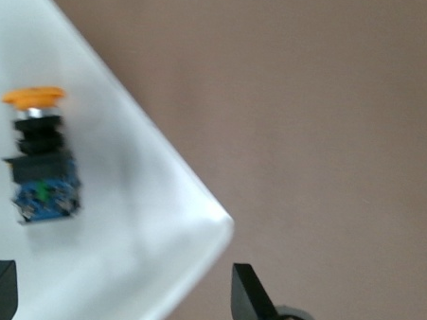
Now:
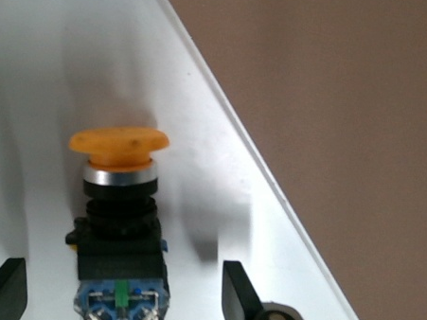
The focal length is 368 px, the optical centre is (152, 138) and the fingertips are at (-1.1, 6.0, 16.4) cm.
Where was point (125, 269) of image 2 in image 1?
[43, 174]
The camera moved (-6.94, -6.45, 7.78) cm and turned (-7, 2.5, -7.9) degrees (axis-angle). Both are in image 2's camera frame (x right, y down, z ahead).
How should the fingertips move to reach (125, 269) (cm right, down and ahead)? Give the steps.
Same point in image 1: (43, 174)
Lens distortion: small
With the camera's turn undone = (43, 174) rotated by (7, -2.5, 7.9) degrees = (25, 113)
Disparity in y = 113 - 269 = -156 px
Pixels from centre = 113 - 138 = -25 px
Depth = (focal length · move down - pixels from centre · move ahead) / disparity = (368 · (-6.45) - (-25) · 7.78) / (-156) = (-2373.6 - (-194.5)) / (-156) = -2179.1 / (-156) = 14.0 cm
Right of the camera = (x - centre x) · depth / focal length = (125 - 152) · 14.0 / 368 = -1.0 cm
Down from the camera = (y - centre y) · depth / focal length = (269 - 138) · 14.0 / 368 = 5.0 cm
From the fingertips = (right, down, depth) - fingertips = (-1.0, 5.0, 14.0) - (-1.1, 6.0, 16.4) = (0.1, -1.0, -2.4) cm
Between the fingers? maybe
